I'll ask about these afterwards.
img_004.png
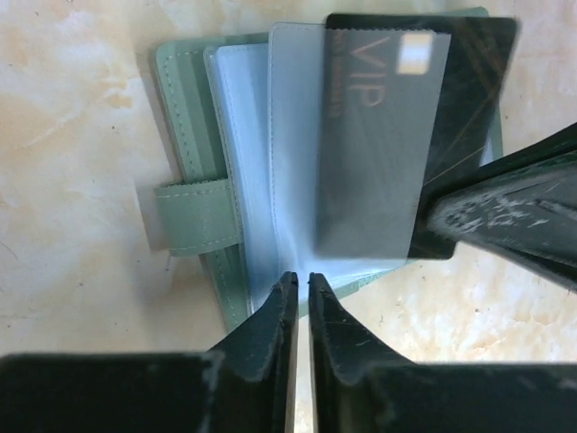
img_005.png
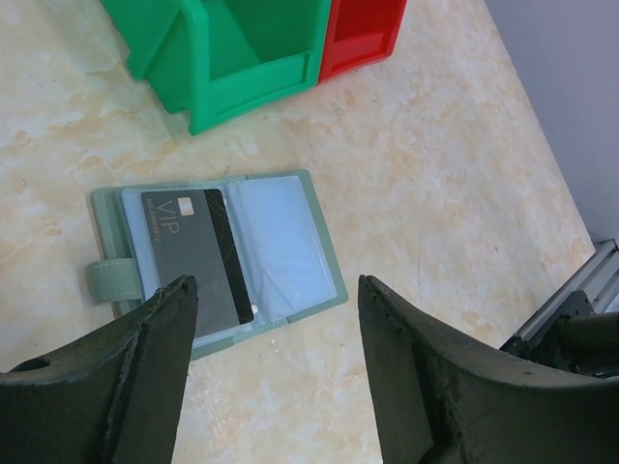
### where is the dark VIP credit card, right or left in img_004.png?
Right

